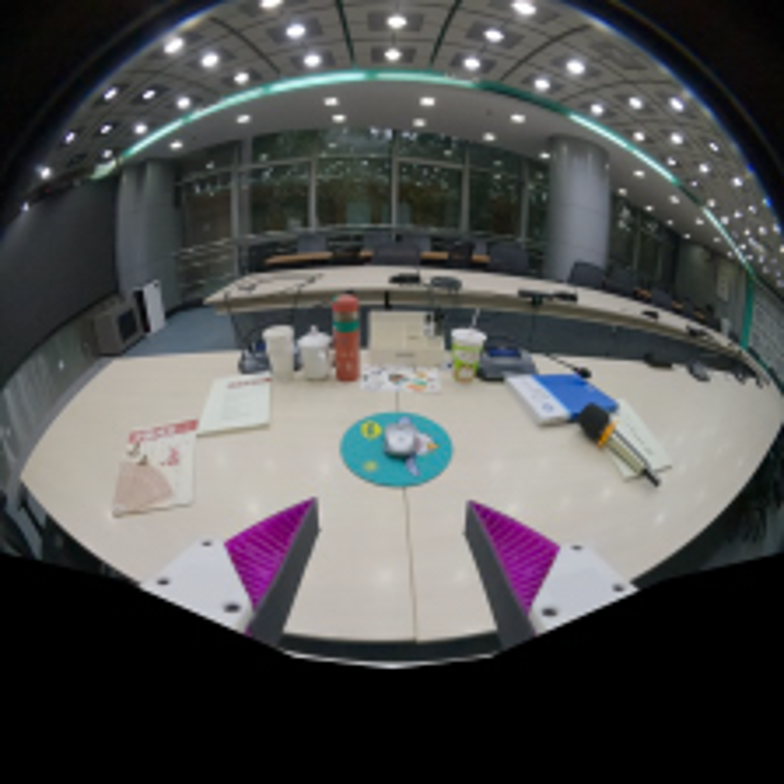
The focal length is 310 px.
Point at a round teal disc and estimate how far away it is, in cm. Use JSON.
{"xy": [362, 453], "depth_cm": 57.7}
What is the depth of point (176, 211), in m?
3.616
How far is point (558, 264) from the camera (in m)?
3.611
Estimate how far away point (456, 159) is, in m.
4.215
